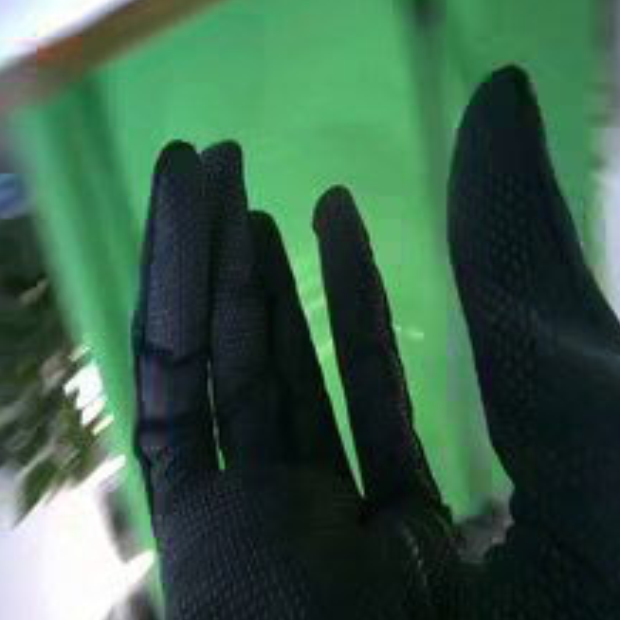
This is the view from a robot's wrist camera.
the camera and pixel (447,413) less than 2100 mm apart?
yes
Tell me the distance from the viewpoint to pixel (314,61). Tell me briefly.
Maybe 1162 mm.
What's the depth of pixel (24,234) in this frame? Tell me briefly.
Its depth is about 2289 mm.
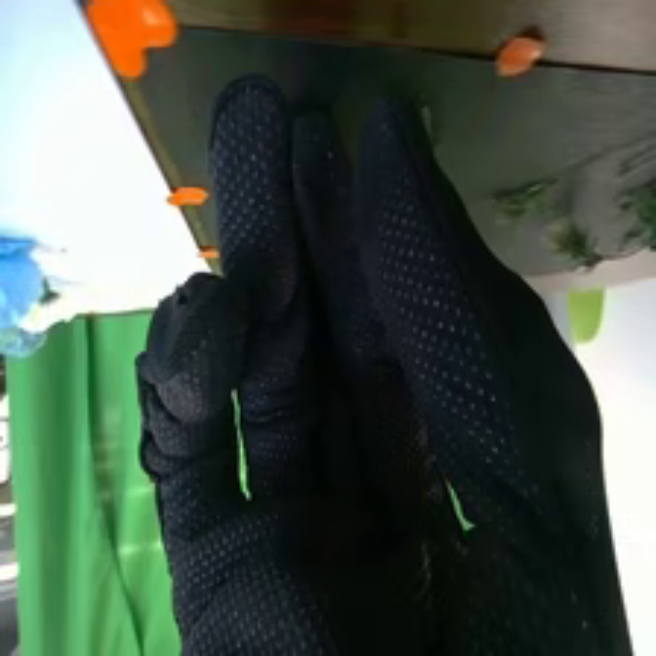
the camera and pixel (83,628) less than 500 mm apart?
no
Tell me the distance from the viewpoint to pixel (118,598). Tell me briefly.
Maybe 1220 mm.
What's the depth of pixel (39,270) in this frame? Tell me briefly.
Its depth is about 201 mm.
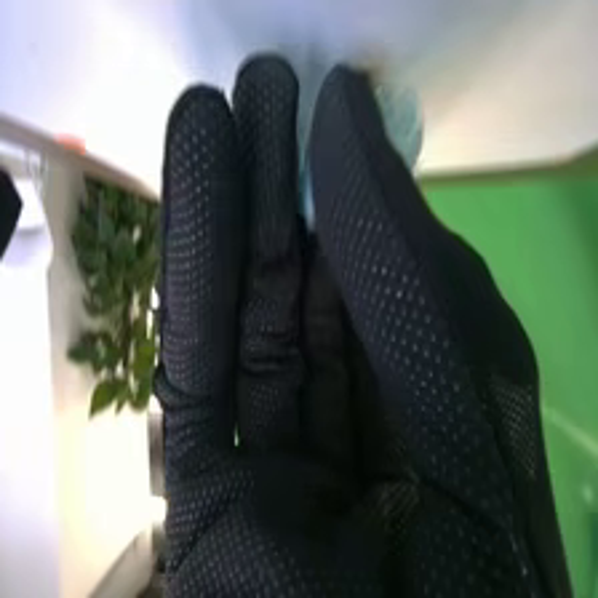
the camera and pixel (78,206) less than 4000 mm apart?
yes
Tell me the distance from the viewpoint to pixel (100,444). Tell me briefly.
Maybe 2638 mm.
What's the depth of pixel (572,391) in this frame? Tell me briefly.
Its depth is about 1008 mm.
